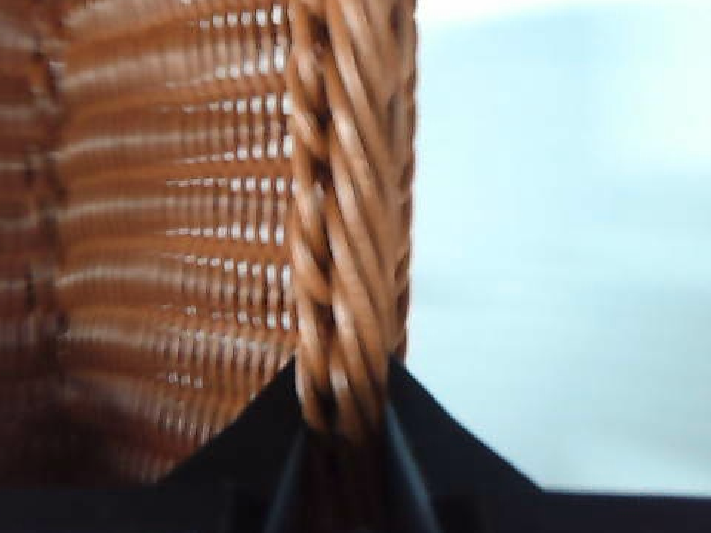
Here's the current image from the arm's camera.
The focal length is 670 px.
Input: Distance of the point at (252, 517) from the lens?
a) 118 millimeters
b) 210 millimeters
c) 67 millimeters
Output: c) 67 millimeters
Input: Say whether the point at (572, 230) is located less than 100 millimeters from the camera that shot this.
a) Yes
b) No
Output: b) No
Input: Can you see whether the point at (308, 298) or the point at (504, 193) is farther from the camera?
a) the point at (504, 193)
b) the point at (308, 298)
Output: a) the point at (504, 193)
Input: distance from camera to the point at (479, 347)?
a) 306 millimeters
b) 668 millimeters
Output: a) 306 millimeters
